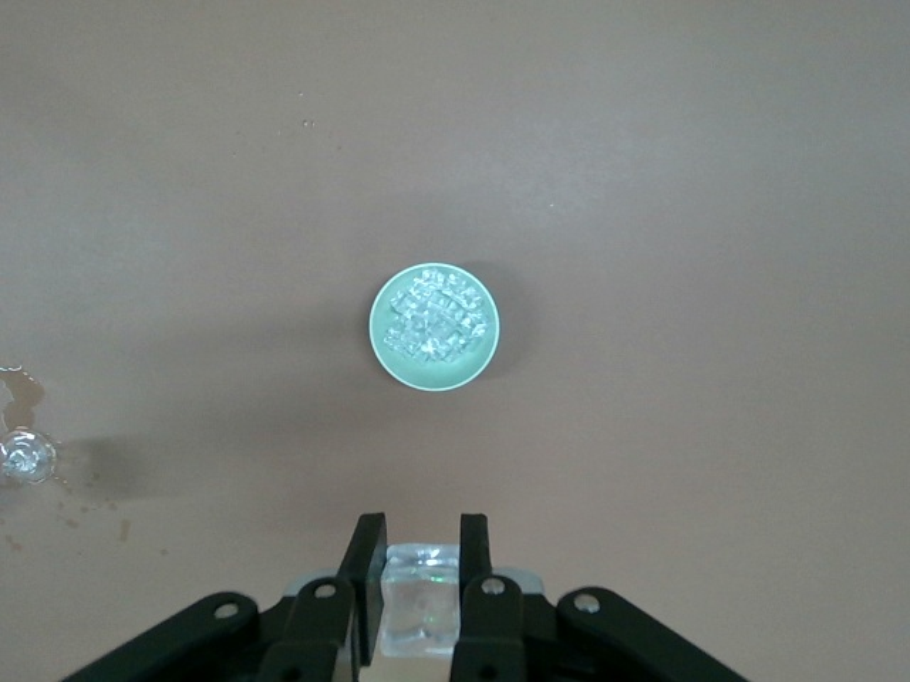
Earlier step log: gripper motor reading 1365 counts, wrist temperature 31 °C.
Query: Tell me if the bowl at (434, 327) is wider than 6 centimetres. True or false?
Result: true
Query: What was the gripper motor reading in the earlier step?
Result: The gripper motor reading was 1365 counts.
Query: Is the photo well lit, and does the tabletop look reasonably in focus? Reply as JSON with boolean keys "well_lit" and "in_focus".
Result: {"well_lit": true, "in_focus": true}
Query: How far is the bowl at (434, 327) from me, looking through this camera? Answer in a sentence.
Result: It's roughly 59.5 centimetres from the lens.
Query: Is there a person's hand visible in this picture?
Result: No, there is no person's hand in view.
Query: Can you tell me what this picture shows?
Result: A black gripper holds a clear, ice-like block above a plain greyish-brown surface, with a small pale green dish of clear cube-like pieces in the middle and a clear round object beside some spilled liquid at the left.
